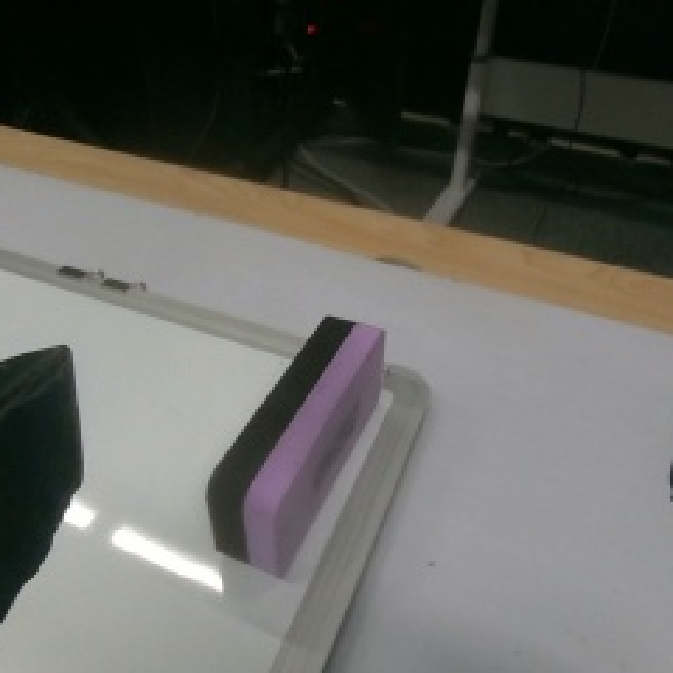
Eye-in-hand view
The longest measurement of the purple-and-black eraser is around 11.2 centimeters.
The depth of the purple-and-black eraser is 21.3 centimeters.
